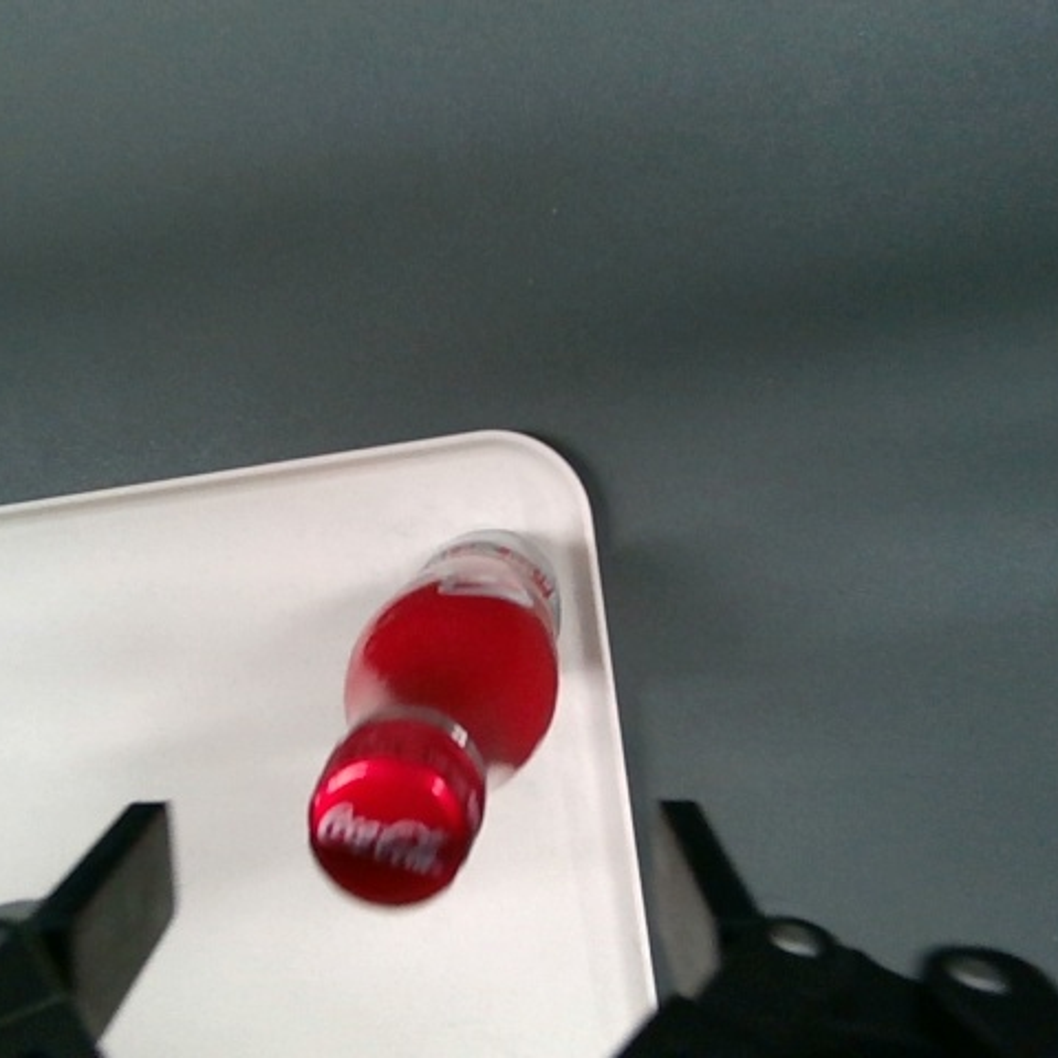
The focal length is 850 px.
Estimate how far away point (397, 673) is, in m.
0.18
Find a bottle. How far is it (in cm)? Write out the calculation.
Location: (455, 666)
Opposite edges: (351, 661), (517, 766)
Apparent size = √((517 - 351)² + (766 - 661)²) = 196 px
True size ≈ 4.5 cm
Distance from the camera = focal length × true size / apparent size = 850 × 4.5 / 196 = 19.5 cm
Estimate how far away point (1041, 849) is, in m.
0.30
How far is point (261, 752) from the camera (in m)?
0.32
